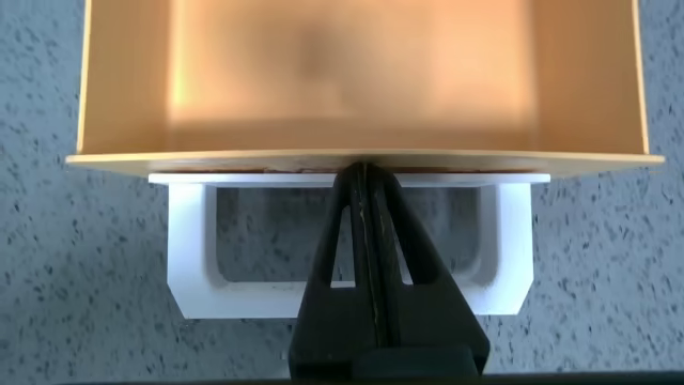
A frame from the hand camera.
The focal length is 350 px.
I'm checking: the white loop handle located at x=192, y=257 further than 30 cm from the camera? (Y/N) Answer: N
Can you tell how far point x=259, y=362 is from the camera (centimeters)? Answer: I'd estimate 17.1 cm.
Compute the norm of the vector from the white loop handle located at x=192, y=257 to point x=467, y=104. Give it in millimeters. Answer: Best guess: 137 mm.
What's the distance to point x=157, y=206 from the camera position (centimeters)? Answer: About 17.6 cm.
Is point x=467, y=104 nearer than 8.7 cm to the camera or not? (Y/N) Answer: N
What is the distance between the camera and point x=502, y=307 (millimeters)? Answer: The camera is 139 mm from point x=502, y=307.
